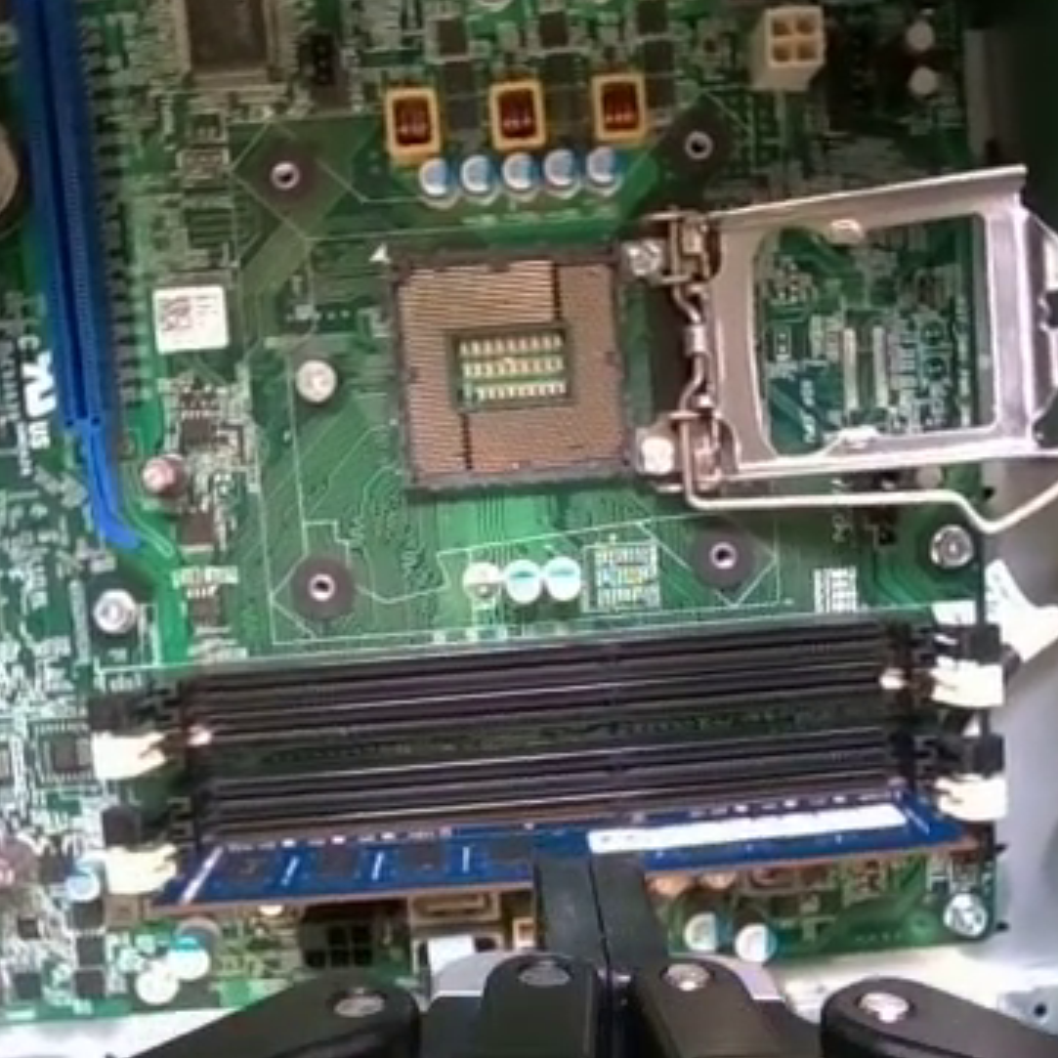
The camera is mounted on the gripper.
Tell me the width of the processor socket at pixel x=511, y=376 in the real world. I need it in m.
0.040m or so.

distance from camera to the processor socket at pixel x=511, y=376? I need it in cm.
It's roughly 21.3cm from the lens.

